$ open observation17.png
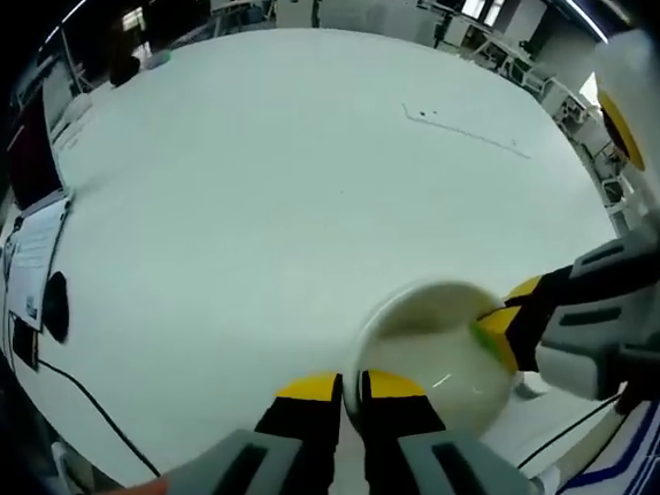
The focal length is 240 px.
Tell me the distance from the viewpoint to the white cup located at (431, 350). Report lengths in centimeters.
Close to 11.8 cm.
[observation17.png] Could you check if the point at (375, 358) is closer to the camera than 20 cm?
Yes
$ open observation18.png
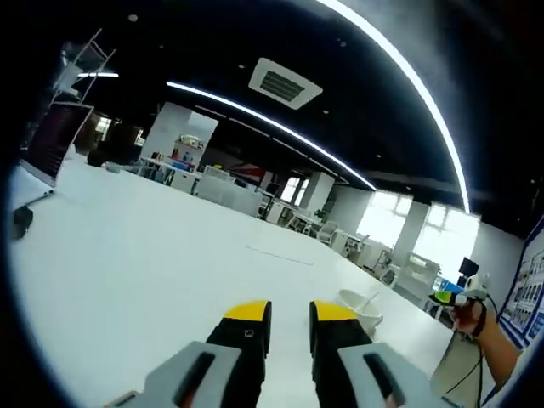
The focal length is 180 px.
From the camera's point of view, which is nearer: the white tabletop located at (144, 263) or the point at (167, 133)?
The white tabletop located at (144, 263) is the nearer one.
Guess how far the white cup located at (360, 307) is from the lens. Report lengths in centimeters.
I'd estimate 30.9 cm.
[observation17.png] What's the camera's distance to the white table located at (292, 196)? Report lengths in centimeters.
Estimated at 26.6 cm.
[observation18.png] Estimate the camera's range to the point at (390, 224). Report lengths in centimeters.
Maybe 478.3 cm.
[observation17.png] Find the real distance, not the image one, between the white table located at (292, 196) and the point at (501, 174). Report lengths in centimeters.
About 34.0 cm apart.
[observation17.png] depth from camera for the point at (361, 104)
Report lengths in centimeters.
Somewhere near 35.7 cm.
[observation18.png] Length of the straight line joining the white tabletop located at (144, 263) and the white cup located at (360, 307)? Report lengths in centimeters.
~41.2 cm
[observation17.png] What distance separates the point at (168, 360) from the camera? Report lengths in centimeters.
I'd say 18.1 cm.
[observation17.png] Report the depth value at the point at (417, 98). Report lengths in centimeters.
That's 38.9 cm.
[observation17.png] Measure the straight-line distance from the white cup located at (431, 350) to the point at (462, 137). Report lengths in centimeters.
About 38.7 cm, straight-line.
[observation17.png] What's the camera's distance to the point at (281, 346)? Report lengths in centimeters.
I'd estimate 19.9 cm.
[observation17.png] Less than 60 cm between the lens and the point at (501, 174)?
Yes
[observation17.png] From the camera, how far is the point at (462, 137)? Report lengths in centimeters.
I'd say 35.0 cm.
